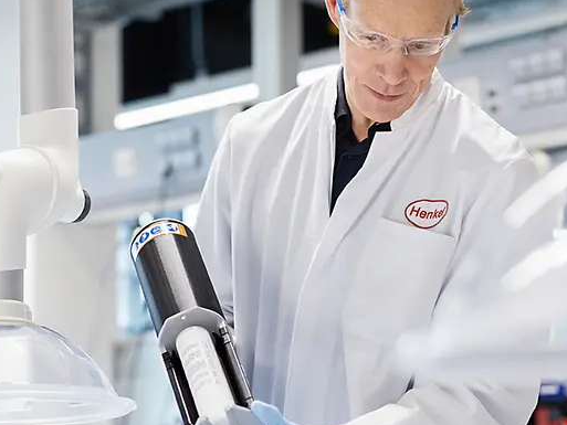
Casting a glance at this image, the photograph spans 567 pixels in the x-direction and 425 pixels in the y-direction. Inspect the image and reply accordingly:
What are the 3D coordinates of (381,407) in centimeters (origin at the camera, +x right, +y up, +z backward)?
(11, -22, -147)

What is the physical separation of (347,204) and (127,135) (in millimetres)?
3079

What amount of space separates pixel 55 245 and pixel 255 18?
4.55 ft

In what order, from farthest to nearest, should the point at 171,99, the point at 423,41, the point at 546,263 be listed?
the point at 171,99, the point at 423,41, the point at 546,263

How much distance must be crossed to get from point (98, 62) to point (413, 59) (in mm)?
4650

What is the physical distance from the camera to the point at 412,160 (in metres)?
1.68

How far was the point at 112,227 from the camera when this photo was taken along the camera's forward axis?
5.17 meters

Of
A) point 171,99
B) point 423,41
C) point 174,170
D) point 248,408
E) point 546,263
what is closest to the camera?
point 546,263

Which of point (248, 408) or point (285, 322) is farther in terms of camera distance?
point (285, 322)

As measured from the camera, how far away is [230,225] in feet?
5.88

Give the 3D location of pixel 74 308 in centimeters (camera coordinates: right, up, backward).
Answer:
(-79, -36, -499)

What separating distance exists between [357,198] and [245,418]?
589 mm

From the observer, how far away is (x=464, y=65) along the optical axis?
151 inches

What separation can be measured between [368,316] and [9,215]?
54 centimetres

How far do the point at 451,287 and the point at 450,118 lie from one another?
28 cm

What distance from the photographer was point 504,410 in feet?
4.86

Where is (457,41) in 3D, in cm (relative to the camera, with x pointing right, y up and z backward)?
(66, 65, -510)

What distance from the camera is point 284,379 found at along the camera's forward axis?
5.52 ft

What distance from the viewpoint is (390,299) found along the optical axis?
5.28 feet

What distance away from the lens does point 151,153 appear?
14.9 ft

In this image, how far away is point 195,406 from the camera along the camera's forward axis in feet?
3.73

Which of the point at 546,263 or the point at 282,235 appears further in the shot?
the point at 282,235

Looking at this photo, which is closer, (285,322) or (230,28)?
(285,322)
